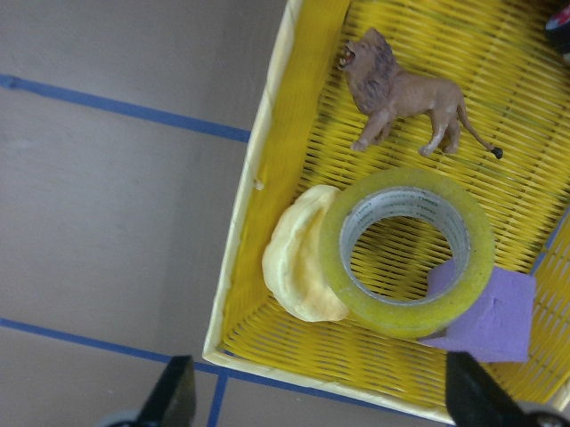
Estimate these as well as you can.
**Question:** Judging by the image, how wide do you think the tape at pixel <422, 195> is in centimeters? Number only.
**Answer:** 10.6

